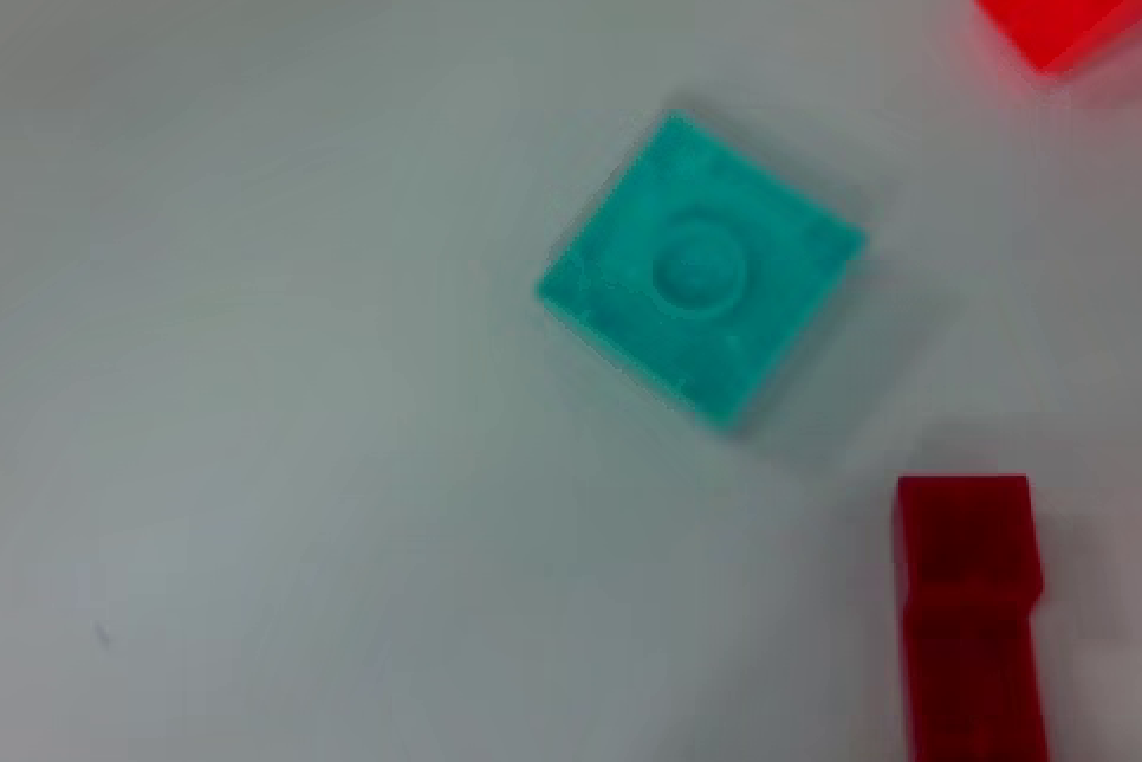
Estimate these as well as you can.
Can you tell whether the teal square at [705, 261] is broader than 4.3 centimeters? no
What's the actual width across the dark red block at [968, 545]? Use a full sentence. The width across the dark red block at [968, 545] works out to 1.7 centimeters.
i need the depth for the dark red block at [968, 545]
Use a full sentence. The estimated depth of the dark red block at [968, 545] from the camera is 18.4 centimeters.
